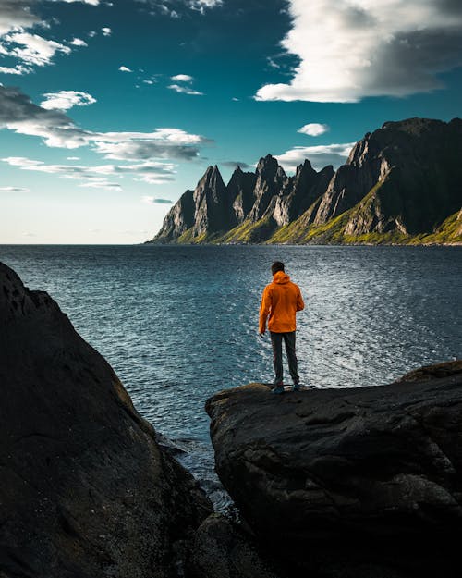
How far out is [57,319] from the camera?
13.4 metres

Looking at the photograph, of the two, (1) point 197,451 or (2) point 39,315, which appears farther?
(1) point 197,451

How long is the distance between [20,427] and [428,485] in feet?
28.9

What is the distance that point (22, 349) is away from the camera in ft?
37.3

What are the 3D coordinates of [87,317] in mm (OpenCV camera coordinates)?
(-16556, 3301, 51469)

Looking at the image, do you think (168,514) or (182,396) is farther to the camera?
(182,396)

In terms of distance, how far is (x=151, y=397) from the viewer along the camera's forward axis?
86.3 ft

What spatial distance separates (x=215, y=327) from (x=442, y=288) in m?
49.2

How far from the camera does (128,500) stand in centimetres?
1066

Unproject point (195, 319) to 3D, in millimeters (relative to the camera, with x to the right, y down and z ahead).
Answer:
(-4077, 3494, 51188)

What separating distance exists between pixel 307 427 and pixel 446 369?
515cm

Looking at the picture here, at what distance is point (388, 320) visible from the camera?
48.8 m

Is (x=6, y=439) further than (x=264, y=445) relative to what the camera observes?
No

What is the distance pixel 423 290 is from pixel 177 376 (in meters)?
56.8

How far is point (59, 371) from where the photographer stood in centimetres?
1201

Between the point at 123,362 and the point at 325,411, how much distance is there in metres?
24.3

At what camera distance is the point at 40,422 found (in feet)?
34.0

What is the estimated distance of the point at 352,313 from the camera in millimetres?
54844

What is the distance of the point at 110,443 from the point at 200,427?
11215 mm

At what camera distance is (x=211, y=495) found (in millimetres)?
15359

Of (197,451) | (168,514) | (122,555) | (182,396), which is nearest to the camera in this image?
(122,555)

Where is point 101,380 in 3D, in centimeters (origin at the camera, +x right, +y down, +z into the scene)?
(-387, 273, 1333)

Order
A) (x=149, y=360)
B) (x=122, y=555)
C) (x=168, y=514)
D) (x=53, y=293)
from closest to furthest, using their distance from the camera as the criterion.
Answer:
(x=122, y=555)
(x=168, y=514)
(x=149, y=360)
(x=53, y=293)
